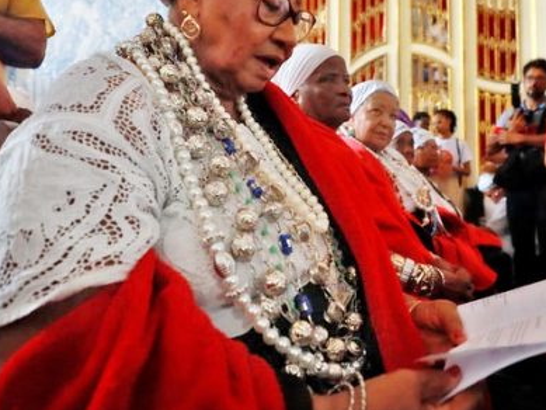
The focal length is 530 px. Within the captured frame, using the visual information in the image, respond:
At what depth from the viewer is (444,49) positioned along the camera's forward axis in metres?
5.51

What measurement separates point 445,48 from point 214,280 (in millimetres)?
5516

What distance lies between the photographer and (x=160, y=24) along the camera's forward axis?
2.69 feet

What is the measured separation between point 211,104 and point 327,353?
1.27ft

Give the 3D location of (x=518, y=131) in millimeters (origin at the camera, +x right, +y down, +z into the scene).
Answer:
(1486, -445, 3067)

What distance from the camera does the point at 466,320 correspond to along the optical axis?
764mm

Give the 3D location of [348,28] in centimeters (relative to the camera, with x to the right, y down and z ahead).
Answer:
(87, -202, 594)

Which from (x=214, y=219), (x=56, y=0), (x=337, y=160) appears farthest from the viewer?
(x=56, y=0)

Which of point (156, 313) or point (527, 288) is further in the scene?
point (527, 288)

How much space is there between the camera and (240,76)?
32.9 inches

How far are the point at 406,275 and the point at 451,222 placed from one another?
2.56ft

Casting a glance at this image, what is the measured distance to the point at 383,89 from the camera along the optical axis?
2.12 meters

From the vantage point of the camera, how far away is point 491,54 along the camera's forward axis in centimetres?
542

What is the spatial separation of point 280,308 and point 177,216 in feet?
0.58

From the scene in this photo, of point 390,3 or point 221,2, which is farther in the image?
point 390,3

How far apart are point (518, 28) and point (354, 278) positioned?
5.56 m

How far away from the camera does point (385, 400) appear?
574mm

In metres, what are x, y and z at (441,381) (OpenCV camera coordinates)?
(0.19, 0.20, 0.60)

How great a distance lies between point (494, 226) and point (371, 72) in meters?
2.64

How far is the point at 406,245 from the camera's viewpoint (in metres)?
1.32

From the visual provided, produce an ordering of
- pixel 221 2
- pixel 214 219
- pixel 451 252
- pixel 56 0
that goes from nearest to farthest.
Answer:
pixel 214 219, pixel 221 2, pixel 451 252, pixel 56 0

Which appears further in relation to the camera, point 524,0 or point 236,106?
point 524,0

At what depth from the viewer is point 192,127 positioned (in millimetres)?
743
